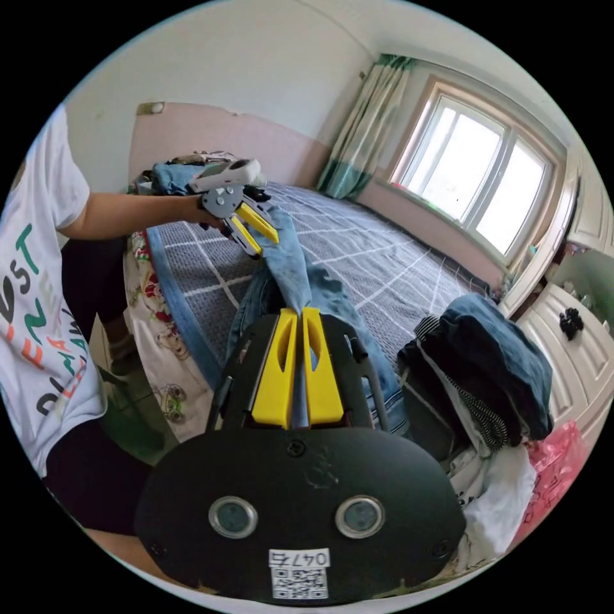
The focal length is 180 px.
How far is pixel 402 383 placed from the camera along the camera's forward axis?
319mm

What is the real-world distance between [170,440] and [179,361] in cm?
11.4

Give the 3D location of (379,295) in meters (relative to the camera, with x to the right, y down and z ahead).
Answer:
(0.224, -0.045, 0.538)

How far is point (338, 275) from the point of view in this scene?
1.758ft

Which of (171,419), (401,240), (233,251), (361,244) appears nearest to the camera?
(171,419)

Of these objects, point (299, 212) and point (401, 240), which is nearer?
point (299, 212)

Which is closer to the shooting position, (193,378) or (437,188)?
(193,378)

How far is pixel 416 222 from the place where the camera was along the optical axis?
5.159 ft

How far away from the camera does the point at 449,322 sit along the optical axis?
23.1 centimetres

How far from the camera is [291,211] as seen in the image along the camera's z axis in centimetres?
83.9

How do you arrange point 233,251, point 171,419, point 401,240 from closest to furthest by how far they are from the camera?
point 171,419 → point 233,251 → point 401,240

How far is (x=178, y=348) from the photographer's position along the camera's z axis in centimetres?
22.7

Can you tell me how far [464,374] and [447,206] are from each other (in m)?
2.204

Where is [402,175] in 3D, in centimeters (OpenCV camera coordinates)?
(109.6, -155.7, 157.1)

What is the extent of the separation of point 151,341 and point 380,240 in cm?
120.4

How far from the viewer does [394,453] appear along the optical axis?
0.135 feet

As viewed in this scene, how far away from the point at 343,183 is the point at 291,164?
589 millimetres

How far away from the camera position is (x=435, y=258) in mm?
1446

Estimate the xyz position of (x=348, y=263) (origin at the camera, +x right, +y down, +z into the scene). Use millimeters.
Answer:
(143, -164, 621)

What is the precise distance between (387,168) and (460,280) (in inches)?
55.62

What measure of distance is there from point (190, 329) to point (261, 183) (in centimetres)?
125.3

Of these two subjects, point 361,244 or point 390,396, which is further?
point 361,244

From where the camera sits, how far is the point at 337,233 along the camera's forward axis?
81.9 cm
